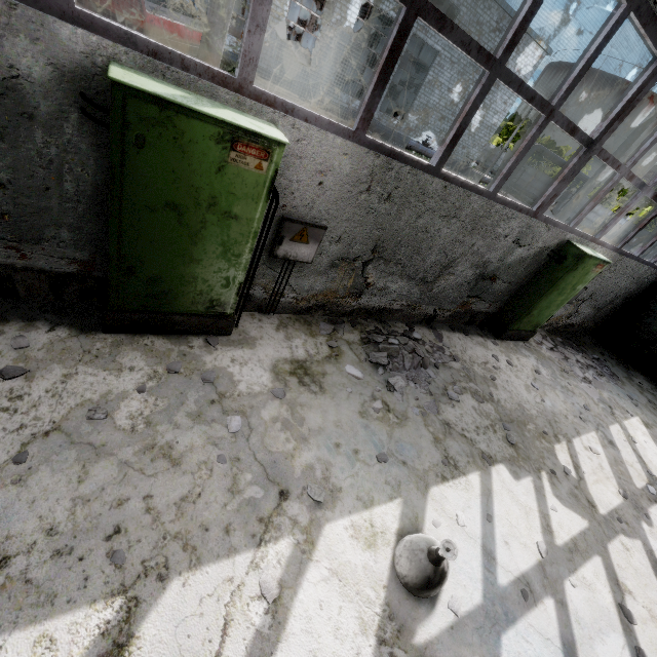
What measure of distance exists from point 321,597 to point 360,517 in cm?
79

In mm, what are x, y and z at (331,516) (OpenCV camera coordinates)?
(25, 1846, 3219)

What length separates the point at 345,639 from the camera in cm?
258

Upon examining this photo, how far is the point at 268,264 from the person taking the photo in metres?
4.42

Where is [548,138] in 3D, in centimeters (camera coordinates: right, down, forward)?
(3176, -2746, 4738)

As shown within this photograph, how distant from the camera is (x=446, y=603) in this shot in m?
3.08

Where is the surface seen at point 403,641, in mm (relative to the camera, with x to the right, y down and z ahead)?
(626, 2594, 2727)

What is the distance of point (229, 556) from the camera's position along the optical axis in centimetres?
265

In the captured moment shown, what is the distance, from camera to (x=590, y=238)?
7.14m

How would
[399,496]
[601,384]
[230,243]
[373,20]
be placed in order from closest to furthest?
1. [230,243]
2. [399,496]
3. [601,384]
4. [373,20]

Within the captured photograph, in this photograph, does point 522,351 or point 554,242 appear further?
point 522,351

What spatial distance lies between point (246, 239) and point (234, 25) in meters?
27.6

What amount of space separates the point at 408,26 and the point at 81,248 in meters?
3.90

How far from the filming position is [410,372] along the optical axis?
5.45m

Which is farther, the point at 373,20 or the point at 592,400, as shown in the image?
the point at 373,20

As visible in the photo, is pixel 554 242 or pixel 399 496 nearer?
pixel 399 496

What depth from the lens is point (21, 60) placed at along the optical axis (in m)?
2.35

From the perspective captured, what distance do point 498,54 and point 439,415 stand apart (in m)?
4.56

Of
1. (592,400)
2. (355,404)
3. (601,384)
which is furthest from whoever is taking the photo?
(601,384)

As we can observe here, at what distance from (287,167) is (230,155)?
875 millimetres

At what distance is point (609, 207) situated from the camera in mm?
41719

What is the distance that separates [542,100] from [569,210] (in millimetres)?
14204

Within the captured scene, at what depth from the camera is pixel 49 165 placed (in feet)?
9.29
